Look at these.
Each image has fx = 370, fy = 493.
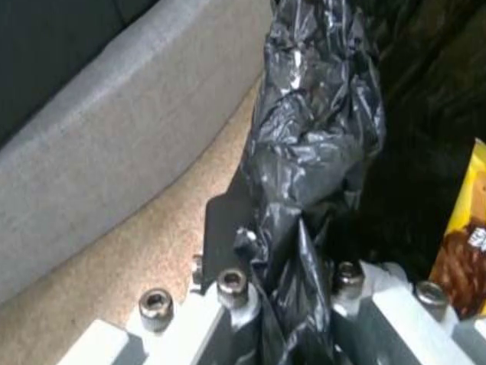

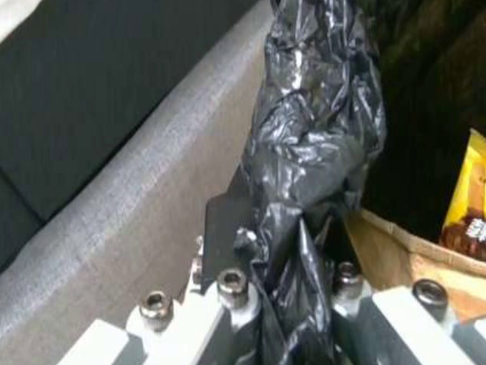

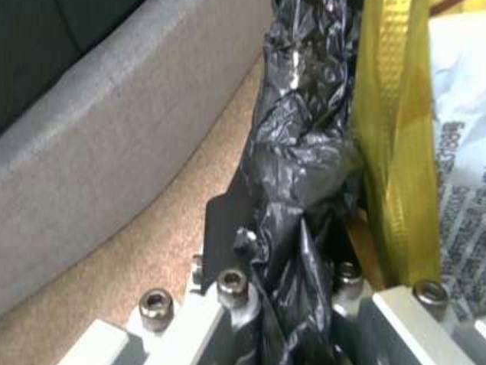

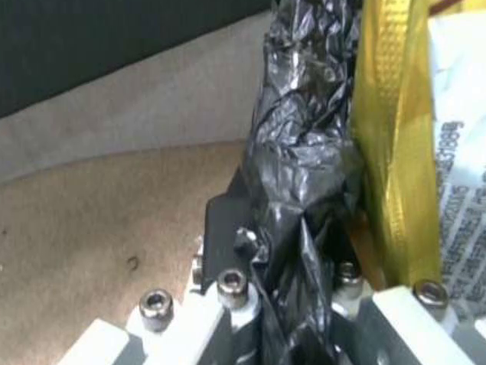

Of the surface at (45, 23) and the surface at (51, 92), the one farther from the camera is the surface at (51, 92).
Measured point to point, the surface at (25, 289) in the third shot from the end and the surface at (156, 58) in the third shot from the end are 18.7 cm apart.
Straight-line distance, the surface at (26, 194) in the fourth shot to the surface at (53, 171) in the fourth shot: 4.9 cm.
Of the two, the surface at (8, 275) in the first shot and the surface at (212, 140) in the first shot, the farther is the surface at (212, 140) in the first shot.
